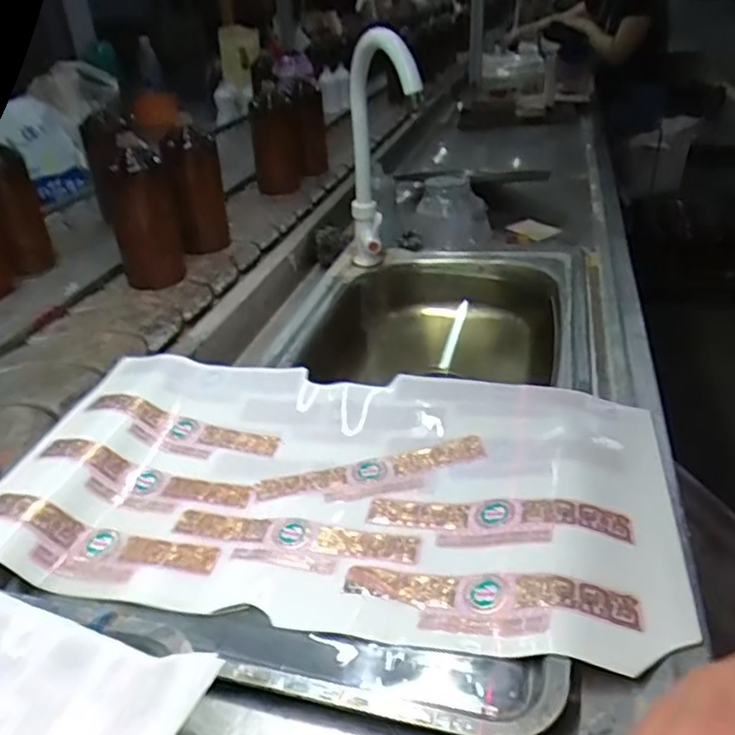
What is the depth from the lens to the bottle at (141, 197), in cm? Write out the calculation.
Edge pixels: (126, 126), (159, 289)
Actual size across the line of sight ≈ 21.6 cm
Size in the image = √((159 - 126)² + (289 - 126)²) = 166 px
Focal length ≈ 630 px
Distance = focal length × actual size / size in the image = 630 × 21.6 / 166 = 82.0 cm
